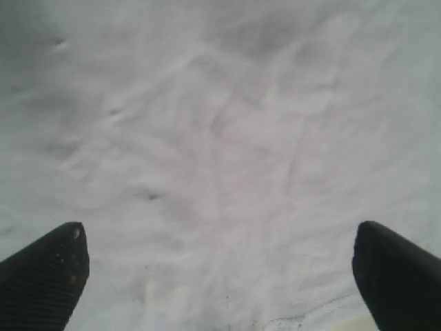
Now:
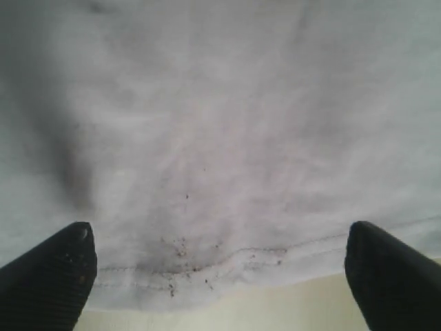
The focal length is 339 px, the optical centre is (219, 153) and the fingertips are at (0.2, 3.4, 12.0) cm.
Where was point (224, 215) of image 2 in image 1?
[255, 302]
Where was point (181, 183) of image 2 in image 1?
[221, 288]
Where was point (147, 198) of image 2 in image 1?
[199, 303]
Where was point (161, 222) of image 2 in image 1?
[212, 317]
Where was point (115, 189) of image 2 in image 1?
[176, 301]
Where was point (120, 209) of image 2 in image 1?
[182, 312]
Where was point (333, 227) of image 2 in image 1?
[336, 292]
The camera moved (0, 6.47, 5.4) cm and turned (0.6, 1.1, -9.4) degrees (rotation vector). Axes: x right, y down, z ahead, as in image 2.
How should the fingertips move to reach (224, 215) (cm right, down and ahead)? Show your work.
In image 1: (255, 302)
Lens distortion: small
With the camera's turn undone = (255, 302) rotated by (-0.6, -1.1, 9.4) degrees = (223, 309)
Shift in y = 309 - 215 = 94 px
Pixels from centre = 309 - 153 = 156 px
Depth = (focal length × move down - pixels from centre × move ahead) / shift = (339 × 6.47 - 156 × 5.4) / 94 = (2193.33 - 842.4) / 94 = 1350.93 / 94 = 14.4 cm
Right of the camera = (x - centre x) × depth / focal length = (224 - 219) × 14.4 / 339 = 0.2 cm
Down from the camera = (y - centre y) × depth / focal length = (215 - 153) × 14.4 / 339 = 2.6 cm
Offset = (right, down, depth) - fingertips = (0.2, 2.6, 14.4) - (0.2, 3.4, 12.0) = (0.0, -0.8, 2.4) cm
If I closed now, would that point be between the fingertips? no
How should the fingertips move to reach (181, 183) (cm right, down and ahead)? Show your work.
In image 1: (221, 288)
Lens distortion: small
With the camera's turn undone = (221, 288) rotated by (-0.6, -1.1, 9.4) degrees = (192, 290)
Shift in y = 290 - 183 = 107 px
Pixels from centre = 290 - 153 = 137 px
Depth = (focal length × move down - pixels from centre × move ahead) / shift = (339 × 6.47 - 137 × 5.4) / 107 = (2193.33 - 739.8) / 107 = 1453.53 / 107 = 13.6 cm
Right of the camera = (x - centre x) × depth / focal length = (181 - 219) × 13.6 / 339 = -1.5 cm
Down from the camera = (y - centre y) × depth / focal length = (183 - 153) × 13.6 / 339 = 1.2 cm
Offset = (right, down, depth) - fingertips = (-1.5, 1.2, 13.6) - (0.2, 3.4, 12.0) = (-1.7, -2.2, 1.6) cm
If I closed now, would that point be between the fingertips? no
